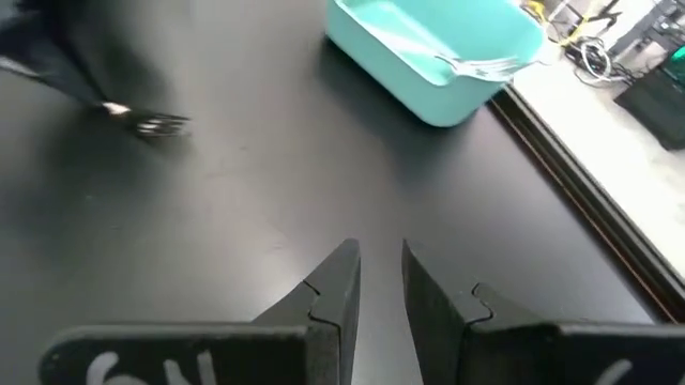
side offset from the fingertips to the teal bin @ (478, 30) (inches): right: 5.1
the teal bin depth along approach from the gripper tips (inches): 12.5
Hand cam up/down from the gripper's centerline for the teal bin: up
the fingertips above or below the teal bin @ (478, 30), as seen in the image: below
